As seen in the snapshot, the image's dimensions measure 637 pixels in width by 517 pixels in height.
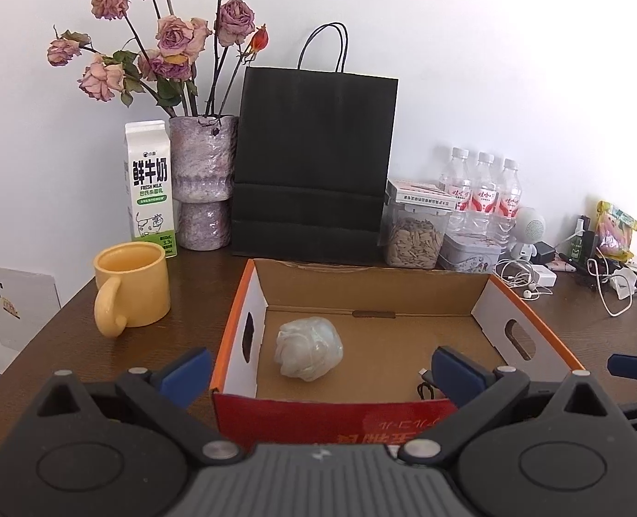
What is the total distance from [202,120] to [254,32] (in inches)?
6.40

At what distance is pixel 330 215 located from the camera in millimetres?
576

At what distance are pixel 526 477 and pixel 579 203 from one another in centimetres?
90.9

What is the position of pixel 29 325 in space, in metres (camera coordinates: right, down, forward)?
(-0.912, 0.205, 0.786)

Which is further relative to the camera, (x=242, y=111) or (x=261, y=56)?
(x=261, y=56)

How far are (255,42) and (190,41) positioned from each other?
99 mm

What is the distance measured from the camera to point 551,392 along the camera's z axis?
0.245 ft

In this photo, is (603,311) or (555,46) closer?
(603,311)

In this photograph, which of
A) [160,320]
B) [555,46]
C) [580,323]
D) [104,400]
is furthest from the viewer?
[555,46]

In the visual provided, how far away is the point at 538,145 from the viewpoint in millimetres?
632

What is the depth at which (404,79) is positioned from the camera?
0.590 metres

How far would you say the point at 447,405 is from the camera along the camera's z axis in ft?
0.721

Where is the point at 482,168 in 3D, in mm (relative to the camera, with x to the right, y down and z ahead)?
(335, -186, 633)

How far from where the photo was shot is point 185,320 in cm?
40.1

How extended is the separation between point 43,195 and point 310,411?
2.788 feet

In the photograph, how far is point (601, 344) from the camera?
1.316 ft

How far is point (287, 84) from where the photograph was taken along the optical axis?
50.5cm

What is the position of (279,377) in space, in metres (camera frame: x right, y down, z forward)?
(-0.038, 0.117, 0.326)

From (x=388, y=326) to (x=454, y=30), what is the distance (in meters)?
0.591

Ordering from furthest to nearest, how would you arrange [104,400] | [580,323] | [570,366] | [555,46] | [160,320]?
[555,46]
[580,323]
[160,320]
[570,366]
[104,400]

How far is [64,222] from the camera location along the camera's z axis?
26.61 inches

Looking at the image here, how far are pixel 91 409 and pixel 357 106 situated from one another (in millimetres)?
540

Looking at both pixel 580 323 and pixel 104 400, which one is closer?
pixel 104 400
